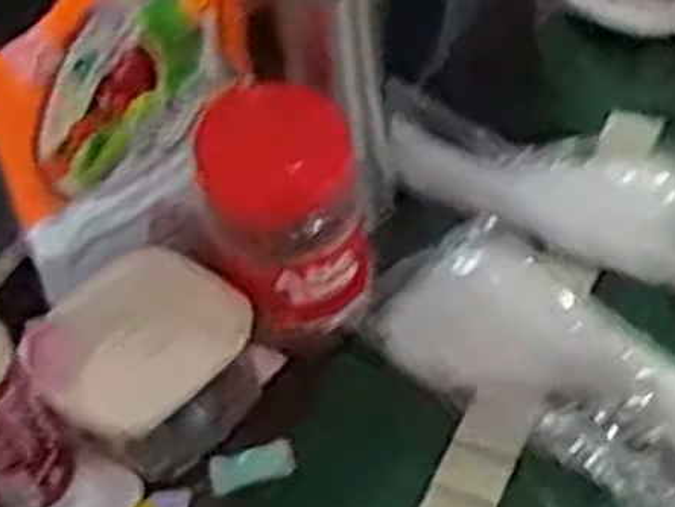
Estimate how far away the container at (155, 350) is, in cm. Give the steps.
Opposite edges: (71, 290), (223, 441)
Physical size ≈ 12.3 cm
Size in the image = sqrt((223 - 71)^2 + (441 - 290)^2) = 214 px
Focal length ≈ 1140 px
Distance = focal length * physical size / size in the image = 1140 * 12.3 / 214 = 65.5 cm
